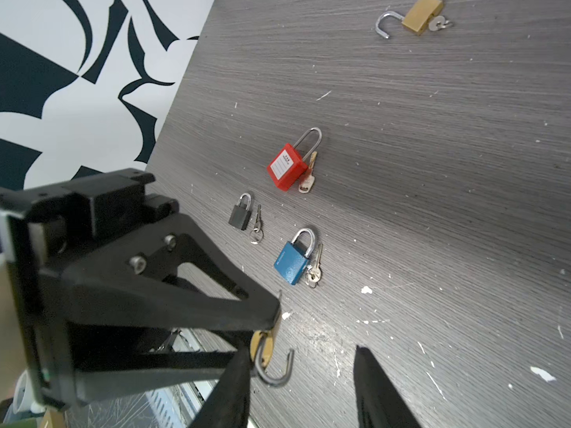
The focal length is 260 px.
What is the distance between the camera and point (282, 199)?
14.27 inches

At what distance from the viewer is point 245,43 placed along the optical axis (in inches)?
19.79

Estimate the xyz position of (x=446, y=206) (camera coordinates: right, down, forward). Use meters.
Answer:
(0.150, -0.007, 0.234)

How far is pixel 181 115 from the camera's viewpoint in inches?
23.34

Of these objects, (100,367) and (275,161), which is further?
(275,161)

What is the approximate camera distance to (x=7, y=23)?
489 millimetres

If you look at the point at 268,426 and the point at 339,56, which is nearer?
the point at 268,426

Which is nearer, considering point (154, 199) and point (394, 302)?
point (154, 199)

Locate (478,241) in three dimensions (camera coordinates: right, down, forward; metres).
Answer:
(0.165, 0.022, 0.214)

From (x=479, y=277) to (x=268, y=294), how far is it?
0.613 ft

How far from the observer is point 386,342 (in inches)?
9.57

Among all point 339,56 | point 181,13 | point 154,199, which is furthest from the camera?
point 181,13

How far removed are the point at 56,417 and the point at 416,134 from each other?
0.84 m

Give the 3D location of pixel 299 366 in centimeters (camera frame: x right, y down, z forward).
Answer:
(1.7, 15.8, 29.3)

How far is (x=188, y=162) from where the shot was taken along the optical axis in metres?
0.54

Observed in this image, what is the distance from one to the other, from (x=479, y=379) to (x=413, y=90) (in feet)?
0.85

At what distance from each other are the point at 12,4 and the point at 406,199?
0.71 metres

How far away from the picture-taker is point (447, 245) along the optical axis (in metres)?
0.23

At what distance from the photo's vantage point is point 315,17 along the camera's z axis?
1.311ft

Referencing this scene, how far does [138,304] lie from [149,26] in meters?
0.71

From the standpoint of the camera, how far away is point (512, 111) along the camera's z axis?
8.55 inches

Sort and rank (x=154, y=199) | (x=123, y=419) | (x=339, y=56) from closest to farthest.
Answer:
(x=154, y=199)
(x=339, y=56)
(x=123, y=419)

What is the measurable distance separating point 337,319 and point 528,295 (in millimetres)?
164
